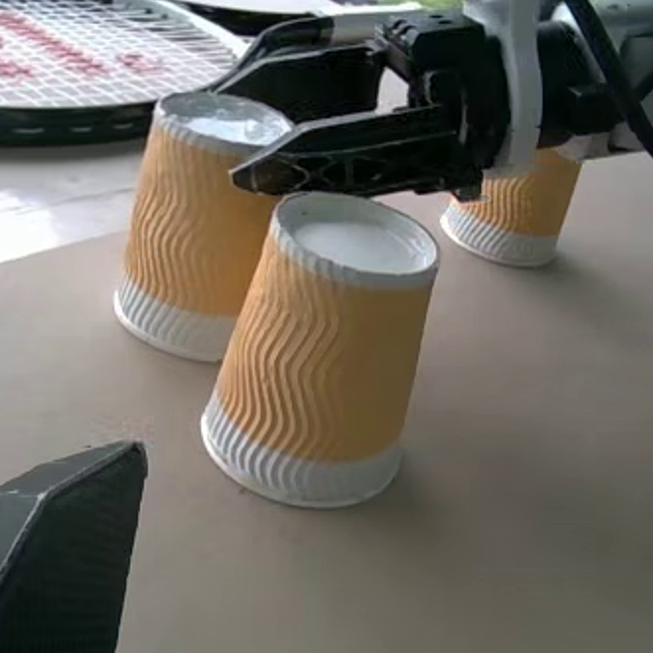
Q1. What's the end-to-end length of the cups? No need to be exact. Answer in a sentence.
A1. The estimate for the length of the cups is 100 mm.

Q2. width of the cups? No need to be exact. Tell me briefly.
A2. The true width of the cups is 59 mm.

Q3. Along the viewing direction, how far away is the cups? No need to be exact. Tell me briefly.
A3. The cups are at a depth of 234 mm.

